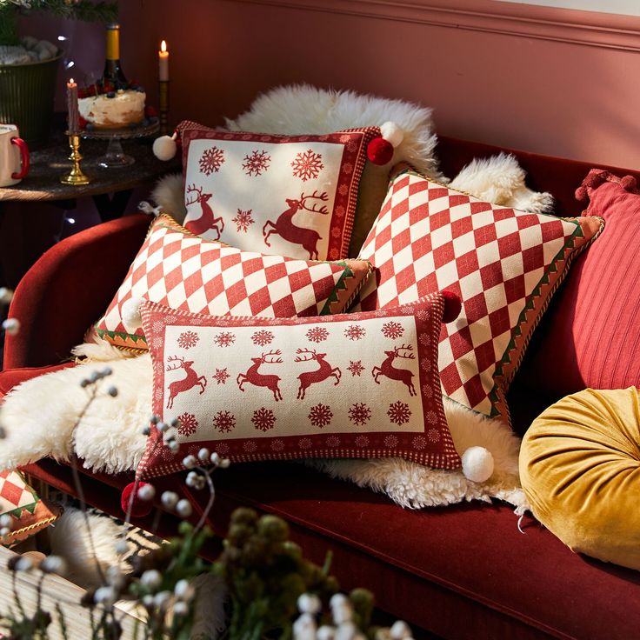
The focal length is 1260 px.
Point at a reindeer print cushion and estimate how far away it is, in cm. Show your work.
Pixel: (299, 387)
Edges: (153, 387), (437, 387)
Apparent size = 437 - 153 = 284 px
Real size ~ 56.3 cm
Depth = focal length * real size / apparent size = 1260 * 56.3 / 284 = 249.8 cm
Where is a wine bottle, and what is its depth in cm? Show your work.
Pixel: (113, 62)
Edges: (113, 23), (113, 90)
Apparent size = 90 - 23 = 67 px
Real size ~ 16.7 cm
Depth = focal length * real size / apparent size = 1260 * 16.7 / 67 = 314.1 cm
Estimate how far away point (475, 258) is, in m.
2.701
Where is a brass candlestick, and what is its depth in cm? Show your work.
Pixel: (163, 107)
Edges: (163, 135), (164, 80)
Apparent size = sqrt((164 - 163)**2 + (135 - 80)**2) = 55 px
Real size ~ 14.4 cm
Depth = focal length * real size / apparent size = 1260 * 14.4 / 55 = 329.9 cm
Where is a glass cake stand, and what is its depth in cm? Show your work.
Pixel: (116, 143)
Edges: (98, 158), (159, 124)
Apparent size = sqrt((159 - 98)**2 + (158 - 124)**2) = 70 px
Real size ~ 17.5 cm
Depth = focal length * real size / apparent size = 1260 * 17.5 / 70 = 315.0 cm
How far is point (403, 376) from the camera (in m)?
2.510
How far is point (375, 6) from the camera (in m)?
3.130
